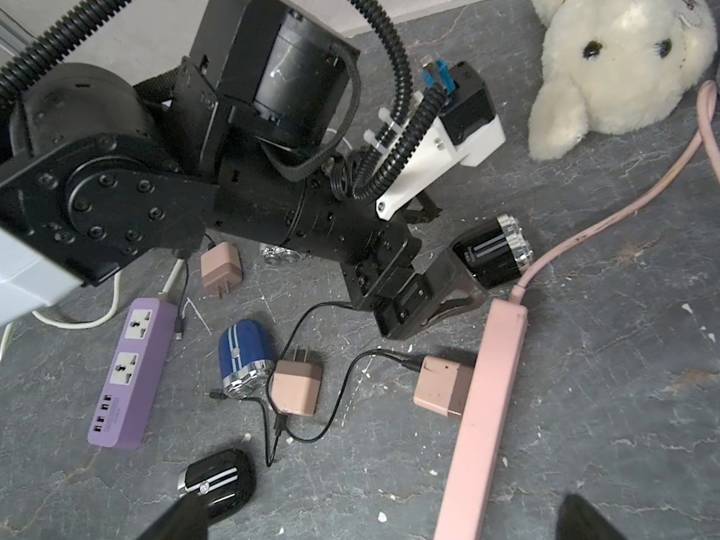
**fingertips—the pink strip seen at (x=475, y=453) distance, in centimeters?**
Close to 22.4cm.

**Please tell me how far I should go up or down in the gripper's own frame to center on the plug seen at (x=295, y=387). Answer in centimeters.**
Go 17.2cm down.

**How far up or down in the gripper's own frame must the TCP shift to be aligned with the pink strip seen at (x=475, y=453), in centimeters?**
It's 15.2cm down in the gripper's frame.

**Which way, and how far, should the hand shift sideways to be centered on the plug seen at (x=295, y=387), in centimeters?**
8.8cm to the left, more or less.

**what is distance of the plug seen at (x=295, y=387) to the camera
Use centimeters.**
Close to 38.7cm.

